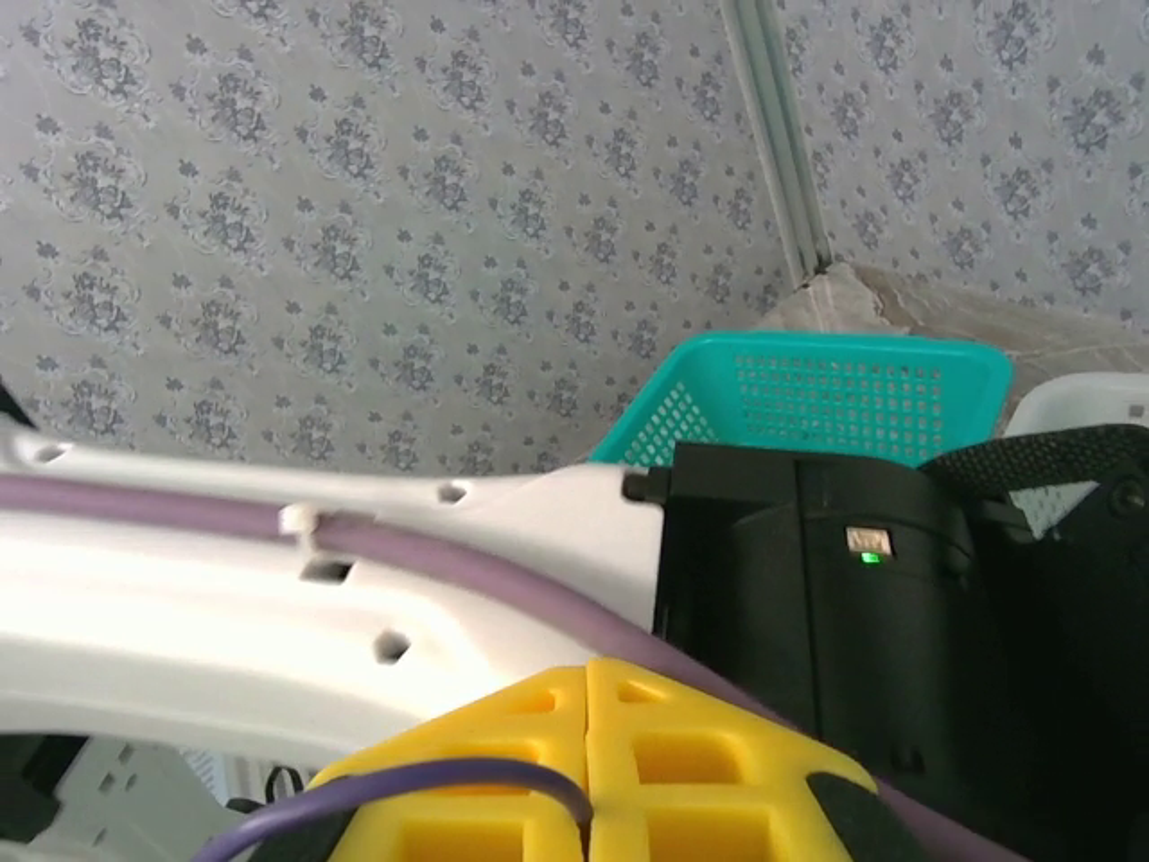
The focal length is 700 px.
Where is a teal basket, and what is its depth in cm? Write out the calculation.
Position in the image: (903, 399)
Edges: (636, 399), (1005, 397)
Apparent size = √((1005 − 636)² + (399 − 397)²) = 369 px
Real size ≈ 26.4 cm
Depth = focal length × real size / apparent size = 700 × 26.4 / 369 = 50.1 cm
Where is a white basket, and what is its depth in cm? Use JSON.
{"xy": [1074, 399], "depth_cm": 41.9}
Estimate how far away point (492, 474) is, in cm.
77.0
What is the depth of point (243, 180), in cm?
55.2
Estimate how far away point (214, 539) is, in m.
0.13
